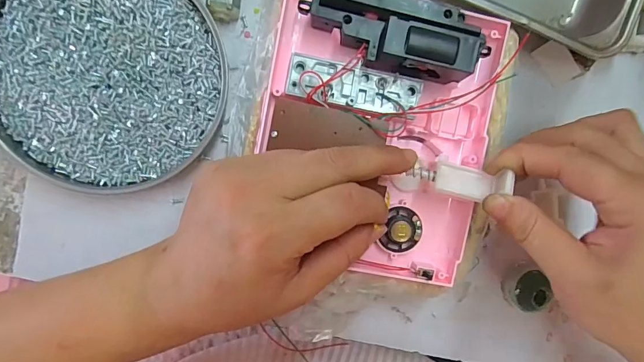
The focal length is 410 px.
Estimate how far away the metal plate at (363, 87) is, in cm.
23.5
